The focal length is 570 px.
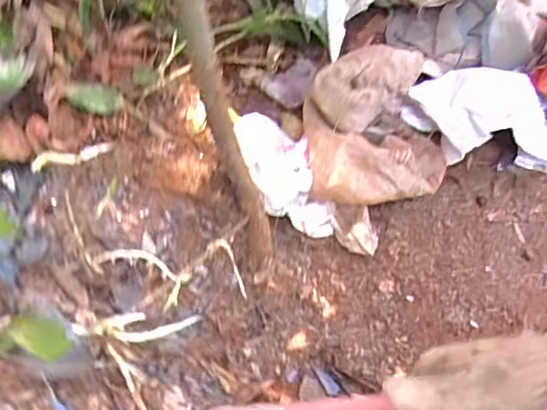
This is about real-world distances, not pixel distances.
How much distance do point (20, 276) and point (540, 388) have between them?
33.91 inches

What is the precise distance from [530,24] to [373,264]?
662mm

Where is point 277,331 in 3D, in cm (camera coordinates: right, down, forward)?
(0.8, 24.7, 110.9)

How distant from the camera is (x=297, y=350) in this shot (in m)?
1.10

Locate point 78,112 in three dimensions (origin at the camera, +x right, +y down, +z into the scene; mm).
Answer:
(-399, -189, 1163)

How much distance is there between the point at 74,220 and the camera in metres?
1.11

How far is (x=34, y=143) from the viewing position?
1.11m

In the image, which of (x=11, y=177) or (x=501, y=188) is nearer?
(x=11, y=177)

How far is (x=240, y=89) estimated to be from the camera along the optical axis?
1410 millimetres

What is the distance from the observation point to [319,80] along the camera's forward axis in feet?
3.95

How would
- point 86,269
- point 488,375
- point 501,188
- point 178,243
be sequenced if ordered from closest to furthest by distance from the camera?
point 488,375
point 86,269
point 178,243
point 501,188

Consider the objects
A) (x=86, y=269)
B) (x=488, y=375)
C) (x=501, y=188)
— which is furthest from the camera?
(x=501, y=188)

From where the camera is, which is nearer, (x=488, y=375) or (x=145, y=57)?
(x=488, y=375)

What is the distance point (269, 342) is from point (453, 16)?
35.57 inches

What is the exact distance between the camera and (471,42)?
139.3 cm

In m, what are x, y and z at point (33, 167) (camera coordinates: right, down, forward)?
(-0.451, -0.070, 1.065)

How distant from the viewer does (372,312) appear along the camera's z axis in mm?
1145

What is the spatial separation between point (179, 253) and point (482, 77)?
806 millimetres

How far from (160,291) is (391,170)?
20.57 inches

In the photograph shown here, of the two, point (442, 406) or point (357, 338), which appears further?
point (357, 338)

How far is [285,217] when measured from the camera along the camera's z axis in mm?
1209

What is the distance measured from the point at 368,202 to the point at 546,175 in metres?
0.47

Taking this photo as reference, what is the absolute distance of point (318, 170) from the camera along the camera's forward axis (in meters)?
1.11
